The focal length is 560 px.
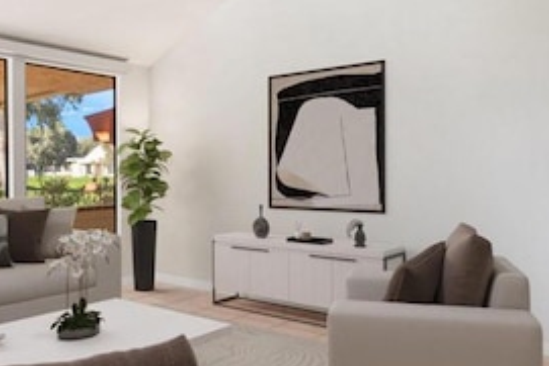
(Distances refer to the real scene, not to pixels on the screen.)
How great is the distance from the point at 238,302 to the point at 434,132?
2.30m

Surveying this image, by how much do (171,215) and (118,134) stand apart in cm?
108

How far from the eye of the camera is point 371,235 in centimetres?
475

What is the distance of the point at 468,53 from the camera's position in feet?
13.8

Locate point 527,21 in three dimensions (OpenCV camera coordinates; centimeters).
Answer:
(167, -110, 398)

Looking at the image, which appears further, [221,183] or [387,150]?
[221,183]

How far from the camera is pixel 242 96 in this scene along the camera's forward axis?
5442 millimetres

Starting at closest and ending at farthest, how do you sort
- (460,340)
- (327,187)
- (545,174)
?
(460,340) < (545,174) < (327,187)

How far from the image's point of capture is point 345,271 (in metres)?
4.39

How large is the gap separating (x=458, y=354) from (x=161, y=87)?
14.9 feet

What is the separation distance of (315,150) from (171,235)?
6.61 feet

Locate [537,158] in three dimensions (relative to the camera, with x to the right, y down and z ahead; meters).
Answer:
(1.72, -0.17, 3.98)

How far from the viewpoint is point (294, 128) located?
509cm

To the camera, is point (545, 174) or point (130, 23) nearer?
point (545, 174)

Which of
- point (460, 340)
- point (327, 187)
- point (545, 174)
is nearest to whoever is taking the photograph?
point (460, 340)

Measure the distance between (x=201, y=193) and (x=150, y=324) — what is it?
2852 millimetres

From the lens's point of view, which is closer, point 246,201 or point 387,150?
point 387,150

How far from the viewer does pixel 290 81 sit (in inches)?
201

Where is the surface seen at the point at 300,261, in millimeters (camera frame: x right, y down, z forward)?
(181, 634, 4628)

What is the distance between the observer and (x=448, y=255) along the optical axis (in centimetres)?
278

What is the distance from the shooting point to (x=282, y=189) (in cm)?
521

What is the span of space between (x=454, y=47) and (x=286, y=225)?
2.07 m

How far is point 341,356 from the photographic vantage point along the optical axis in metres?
2.60
